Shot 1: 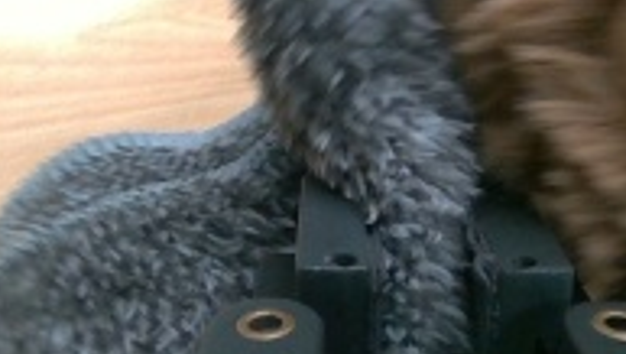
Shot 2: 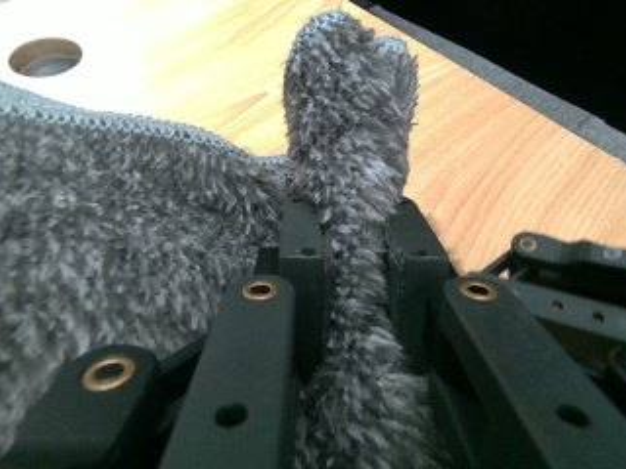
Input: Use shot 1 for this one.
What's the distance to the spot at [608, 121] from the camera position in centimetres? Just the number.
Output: 9.0
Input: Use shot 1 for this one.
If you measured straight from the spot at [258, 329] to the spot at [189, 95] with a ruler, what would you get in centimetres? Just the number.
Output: 14.2
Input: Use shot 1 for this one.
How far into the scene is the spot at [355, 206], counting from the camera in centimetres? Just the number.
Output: 9.9
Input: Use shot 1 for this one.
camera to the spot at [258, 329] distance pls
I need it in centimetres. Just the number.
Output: 7.9
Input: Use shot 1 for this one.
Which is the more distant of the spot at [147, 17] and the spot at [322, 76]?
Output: spot at [147, 17]
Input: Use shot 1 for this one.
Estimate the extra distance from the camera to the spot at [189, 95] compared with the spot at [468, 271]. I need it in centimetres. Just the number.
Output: 12.0
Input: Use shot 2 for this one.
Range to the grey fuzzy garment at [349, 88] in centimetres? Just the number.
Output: 10.9
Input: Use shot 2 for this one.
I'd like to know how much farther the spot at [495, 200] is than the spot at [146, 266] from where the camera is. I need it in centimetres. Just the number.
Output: 14.0
